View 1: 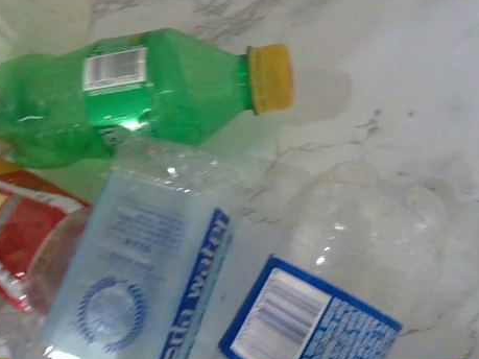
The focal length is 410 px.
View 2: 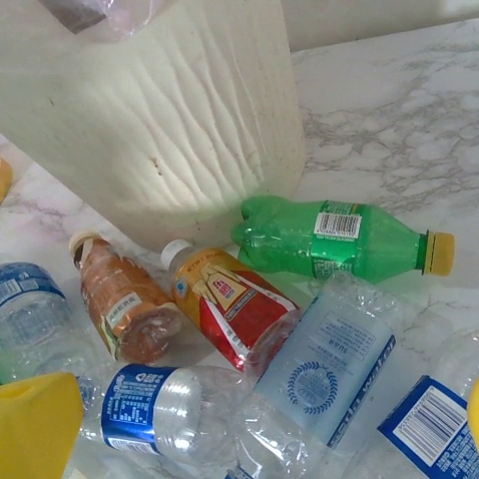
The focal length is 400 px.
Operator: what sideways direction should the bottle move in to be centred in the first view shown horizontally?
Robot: right
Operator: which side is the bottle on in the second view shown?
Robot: right
